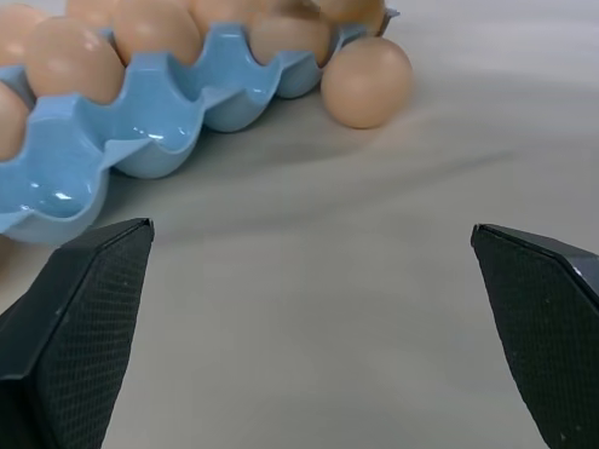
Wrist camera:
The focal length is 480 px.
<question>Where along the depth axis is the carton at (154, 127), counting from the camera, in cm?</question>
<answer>20.9</answer>
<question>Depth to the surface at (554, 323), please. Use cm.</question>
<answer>7.6</answer>
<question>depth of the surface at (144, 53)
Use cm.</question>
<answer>21.3</answer>
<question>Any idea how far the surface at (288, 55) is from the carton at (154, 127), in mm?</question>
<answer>77</answer>
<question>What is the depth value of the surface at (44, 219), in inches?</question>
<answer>6.2</answer>
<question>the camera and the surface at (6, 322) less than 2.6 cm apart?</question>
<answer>No.</answer>
